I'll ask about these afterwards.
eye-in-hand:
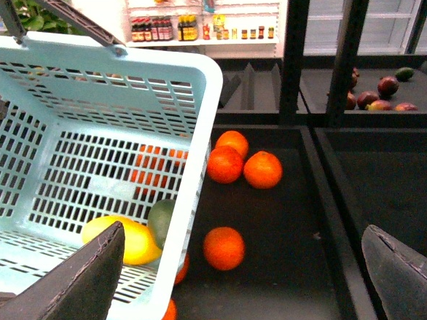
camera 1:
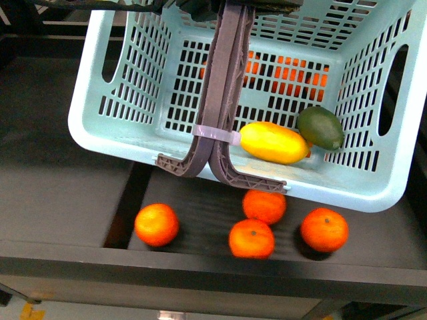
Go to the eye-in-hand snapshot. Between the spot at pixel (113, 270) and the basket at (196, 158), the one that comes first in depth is the spot at pixel (113, 270).
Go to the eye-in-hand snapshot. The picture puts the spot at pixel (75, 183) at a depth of 511 mm.
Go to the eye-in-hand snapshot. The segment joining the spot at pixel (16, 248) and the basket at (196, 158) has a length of 292 mm.
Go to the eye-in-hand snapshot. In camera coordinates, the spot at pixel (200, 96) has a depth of 356 mm.
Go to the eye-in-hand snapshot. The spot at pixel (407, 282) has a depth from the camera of 77 mm.
